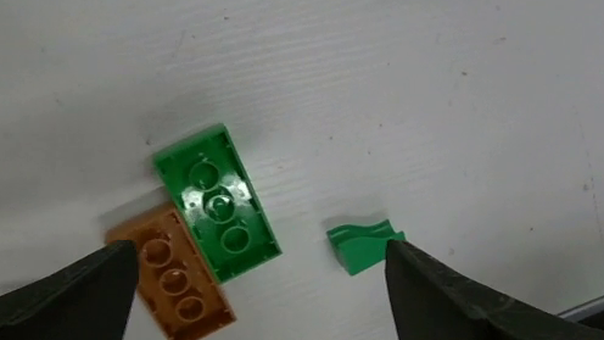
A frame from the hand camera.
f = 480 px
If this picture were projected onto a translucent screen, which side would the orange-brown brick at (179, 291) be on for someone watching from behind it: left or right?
right
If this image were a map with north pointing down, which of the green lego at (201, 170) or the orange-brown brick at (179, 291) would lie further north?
the orange-brown brick
